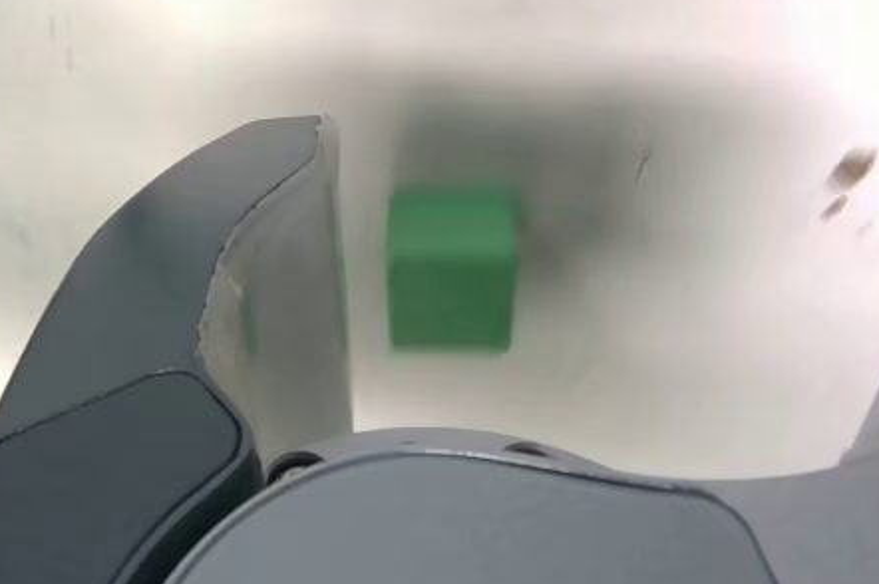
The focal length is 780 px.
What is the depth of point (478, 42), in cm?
23.6
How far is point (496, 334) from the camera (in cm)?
24.8
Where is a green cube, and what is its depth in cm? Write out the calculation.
Position in the image: (452, 235)
Edge pixels: (453, 189), (453, 348)
Apparent size = 348 - 189 = 159 px
Actual size ~ 5.2 cm
Distance from the camera = focal length * actual size / apparent size = 780 * 5.2 / 159 = 25.5 cm
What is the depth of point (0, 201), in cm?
28.9
